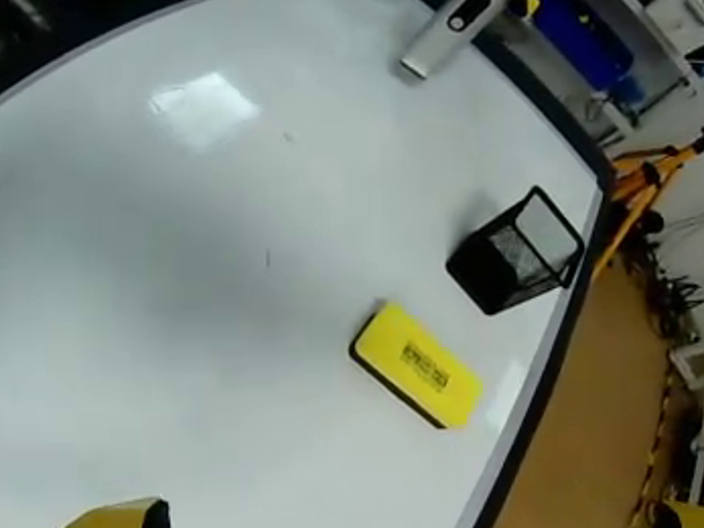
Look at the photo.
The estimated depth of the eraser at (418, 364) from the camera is 34 cm.
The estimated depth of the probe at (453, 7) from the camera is 34 cm.
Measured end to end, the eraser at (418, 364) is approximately 12 cm.
